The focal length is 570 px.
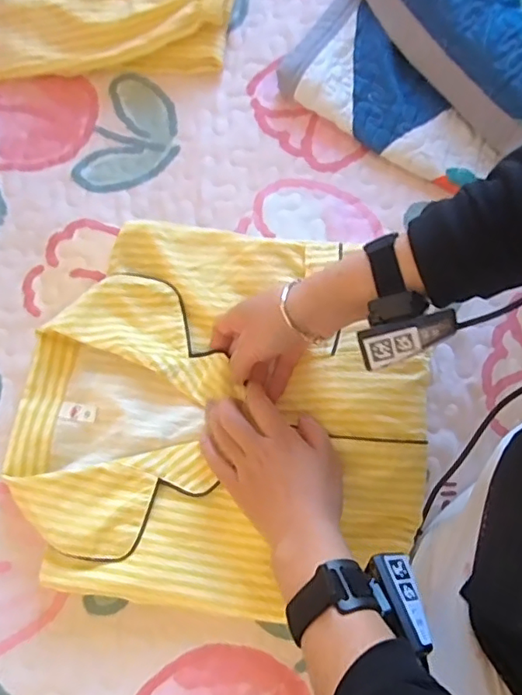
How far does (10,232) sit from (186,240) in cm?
17.9

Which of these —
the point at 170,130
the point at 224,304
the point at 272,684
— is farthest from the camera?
the point at 170,130

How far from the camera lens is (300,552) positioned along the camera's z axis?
384mm

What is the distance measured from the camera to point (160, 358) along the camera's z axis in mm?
511

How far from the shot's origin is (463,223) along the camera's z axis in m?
0.364

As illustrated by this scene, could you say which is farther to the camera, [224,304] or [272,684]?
[224,304]

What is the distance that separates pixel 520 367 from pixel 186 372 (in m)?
0.302

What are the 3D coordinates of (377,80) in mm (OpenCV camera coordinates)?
(115, -261, 560)

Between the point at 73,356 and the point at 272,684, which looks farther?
the point at 73,356

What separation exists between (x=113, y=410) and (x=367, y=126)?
0.360 metres

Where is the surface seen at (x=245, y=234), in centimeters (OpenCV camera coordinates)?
(-1.4, -10.8, 55.7)

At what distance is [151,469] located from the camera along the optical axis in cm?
48.9

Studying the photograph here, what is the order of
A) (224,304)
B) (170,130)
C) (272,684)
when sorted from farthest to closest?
1. (170,130)
2. (224,304)
3. (272,684)

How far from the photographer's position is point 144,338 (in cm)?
52.3

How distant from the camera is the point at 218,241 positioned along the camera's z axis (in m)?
0.544

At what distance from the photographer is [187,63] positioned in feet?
1.992

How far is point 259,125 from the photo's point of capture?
1.947 ft

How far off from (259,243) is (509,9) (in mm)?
317

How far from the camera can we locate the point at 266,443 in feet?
1.471

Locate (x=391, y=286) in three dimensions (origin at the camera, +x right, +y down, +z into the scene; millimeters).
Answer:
(93, -43, 399)

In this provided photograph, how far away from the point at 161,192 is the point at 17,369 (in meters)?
0.220

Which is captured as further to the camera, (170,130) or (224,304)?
(170,130)

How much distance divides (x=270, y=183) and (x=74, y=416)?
0.288 m
